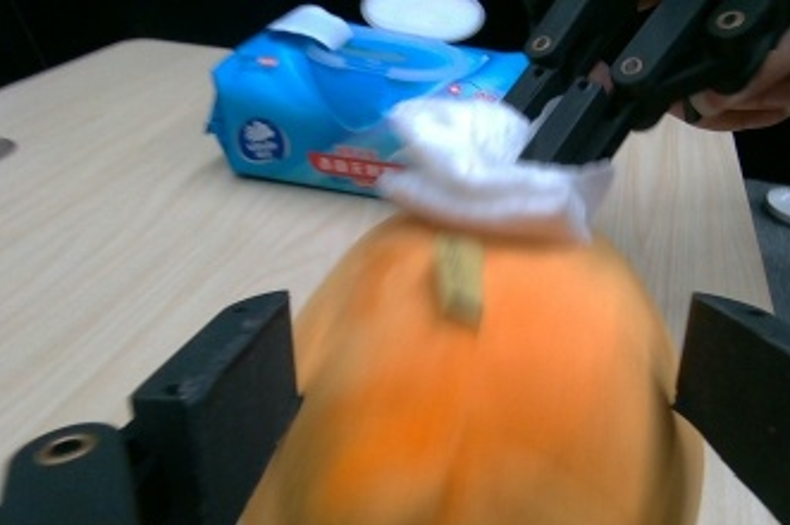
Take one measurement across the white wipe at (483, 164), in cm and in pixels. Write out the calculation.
Physical size: about 4.8 cm
Edges: (403, 150), (607, 188)
Size in pixels = sqrt((607 - 403)^2 + (188 - 150)^2) = 208 px
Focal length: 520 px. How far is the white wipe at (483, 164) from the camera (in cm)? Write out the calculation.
Distance from the camera = focal length * physical size / size in pixels = 520 * 4.8 / 208 = 12.0 cm
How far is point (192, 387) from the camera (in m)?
0.063
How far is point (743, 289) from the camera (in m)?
0.270
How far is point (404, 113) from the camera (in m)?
0.118
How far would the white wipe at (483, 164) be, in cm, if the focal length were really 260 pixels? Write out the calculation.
Distance from the camera = focal length * physical size / size in pixels = 260 * 4.8 / 208 = 6.0 cm
